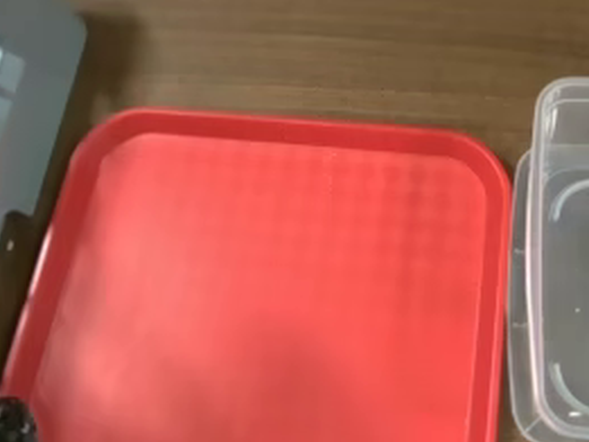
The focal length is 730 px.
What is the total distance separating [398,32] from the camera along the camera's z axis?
52.3 cm

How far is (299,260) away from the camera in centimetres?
48.0

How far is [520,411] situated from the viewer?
0.414 m

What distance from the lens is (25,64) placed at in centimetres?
51.5

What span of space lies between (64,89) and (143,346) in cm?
20.4

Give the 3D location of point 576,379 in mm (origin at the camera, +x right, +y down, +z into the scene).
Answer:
(165, 93, 417)

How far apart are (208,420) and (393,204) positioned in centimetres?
17.5

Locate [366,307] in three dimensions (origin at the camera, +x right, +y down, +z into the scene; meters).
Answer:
(0.046, 0.054, 0.460)

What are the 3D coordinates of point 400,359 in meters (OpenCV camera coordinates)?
(0.065, 0.083, 0.445)

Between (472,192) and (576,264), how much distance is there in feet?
0.262

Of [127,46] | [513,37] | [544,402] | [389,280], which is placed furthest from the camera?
[127,46]

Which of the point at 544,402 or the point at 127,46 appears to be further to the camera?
the point at 127,46

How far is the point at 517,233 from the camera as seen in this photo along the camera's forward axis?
44.2cm

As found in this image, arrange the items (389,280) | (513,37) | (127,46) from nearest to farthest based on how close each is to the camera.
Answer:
(389,280)
(513,37)
(127,46)

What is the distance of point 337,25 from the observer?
1.760 ft

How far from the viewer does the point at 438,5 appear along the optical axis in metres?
0.525

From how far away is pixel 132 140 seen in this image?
0.536m

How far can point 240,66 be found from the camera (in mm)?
542

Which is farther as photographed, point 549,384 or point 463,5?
point 463,5

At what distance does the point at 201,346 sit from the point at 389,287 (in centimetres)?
12.3

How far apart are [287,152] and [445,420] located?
0.204m

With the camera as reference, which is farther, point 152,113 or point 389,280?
point 152,113

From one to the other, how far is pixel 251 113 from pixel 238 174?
0.048 metres
